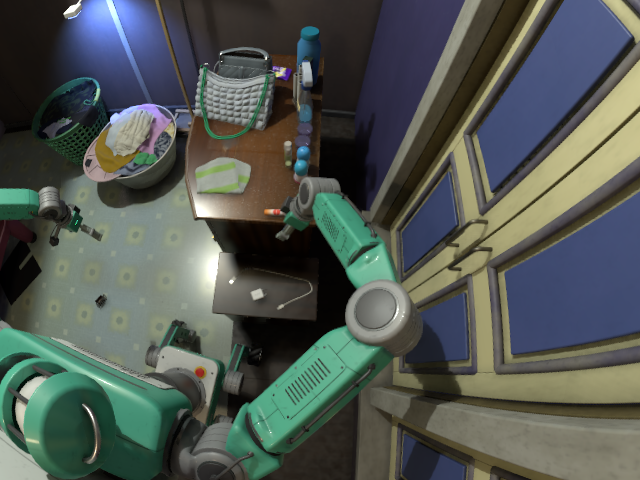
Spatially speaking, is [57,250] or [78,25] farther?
[57,250]

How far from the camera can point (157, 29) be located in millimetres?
1354

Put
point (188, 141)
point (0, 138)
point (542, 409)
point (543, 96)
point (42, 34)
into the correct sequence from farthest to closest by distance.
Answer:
point (0, 138)
point (42, 34)
point (188, 141)
point (543, 96)
point (542, 409)

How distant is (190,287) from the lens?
156.4 cm

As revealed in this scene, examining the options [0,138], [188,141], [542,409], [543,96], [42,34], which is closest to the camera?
[542,409]

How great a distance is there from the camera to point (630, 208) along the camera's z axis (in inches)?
9.32

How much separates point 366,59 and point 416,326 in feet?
5.163

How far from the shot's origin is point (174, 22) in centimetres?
132.9

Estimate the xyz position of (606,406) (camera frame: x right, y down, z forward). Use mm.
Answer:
(316, 183, 237)

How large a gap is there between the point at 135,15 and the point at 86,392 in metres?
1.771

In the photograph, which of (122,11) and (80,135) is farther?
(80,135)

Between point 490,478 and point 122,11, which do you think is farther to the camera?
point 122,11

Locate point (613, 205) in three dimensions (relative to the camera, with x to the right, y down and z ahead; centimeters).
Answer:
(32.8, -3.9, 26.9)

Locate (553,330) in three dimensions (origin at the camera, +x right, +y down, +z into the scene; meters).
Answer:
(0.304, 0.118, 0.349)

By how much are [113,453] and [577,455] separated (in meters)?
0.593

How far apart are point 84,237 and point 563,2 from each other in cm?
217.4

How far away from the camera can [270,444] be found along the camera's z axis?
1.375 ft

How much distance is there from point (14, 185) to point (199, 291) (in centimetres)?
175.3

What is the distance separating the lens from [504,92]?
0.478m

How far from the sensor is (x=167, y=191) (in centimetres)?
174.3

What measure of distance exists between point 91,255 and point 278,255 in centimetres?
113.2

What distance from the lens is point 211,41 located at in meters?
1.472

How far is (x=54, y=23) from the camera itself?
3.769 feet
